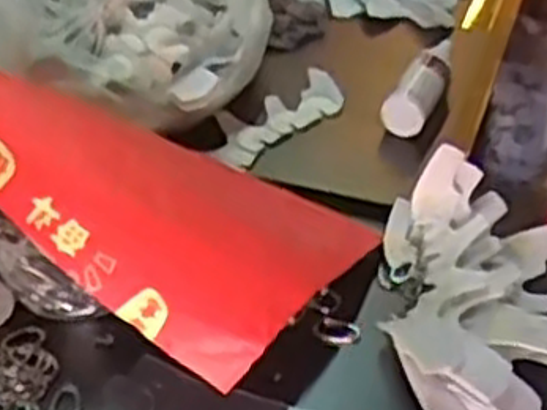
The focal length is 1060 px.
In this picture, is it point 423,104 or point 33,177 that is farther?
point 423,104

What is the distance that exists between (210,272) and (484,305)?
0.195 meters

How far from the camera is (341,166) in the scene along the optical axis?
0.901 meters

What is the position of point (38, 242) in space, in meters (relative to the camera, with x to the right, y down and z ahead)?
(-0.152, 0.025, 0.714)

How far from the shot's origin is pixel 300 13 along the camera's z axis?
1.079 metres

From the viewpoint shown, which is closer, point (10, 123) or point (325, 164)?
point (10, 123)

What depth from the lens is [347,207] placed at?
0.872 meters

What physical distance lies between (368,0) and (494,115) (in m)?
1.194

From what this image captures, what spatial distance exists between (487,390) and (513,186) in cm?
166.7

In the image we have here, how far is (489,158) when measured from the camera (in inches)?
90.59

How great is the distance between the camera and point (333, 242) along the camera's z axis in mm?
798

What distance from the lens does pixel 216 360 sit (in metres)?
0.693

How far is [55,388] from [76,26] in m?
0.345

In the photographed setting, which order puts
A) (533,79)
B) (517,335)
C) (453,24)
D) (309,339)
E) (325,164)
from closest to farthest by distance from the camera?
(517,335), (309,339), (325,164), (453,24), (533,79)

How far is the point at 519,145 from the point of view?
2.198 metres

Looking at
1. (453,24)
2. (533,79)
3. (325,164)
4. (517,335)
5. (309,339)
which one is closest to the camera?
(517,335)

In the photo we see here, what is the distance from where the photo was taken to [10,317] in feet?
2.542

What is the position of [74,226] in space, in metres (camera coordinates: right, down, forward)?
(-0.128, 0.014, 0.706)

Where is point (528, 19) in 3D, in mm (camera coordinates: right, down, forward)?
(538, -391, 2230)

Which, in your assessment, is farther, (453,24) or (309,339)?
(453,24)

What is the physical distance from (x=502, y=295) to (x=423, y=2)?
0.473m

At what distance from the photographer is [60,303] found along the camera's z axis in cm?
76.1

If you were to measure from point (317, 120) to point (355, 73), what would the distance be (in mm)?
98
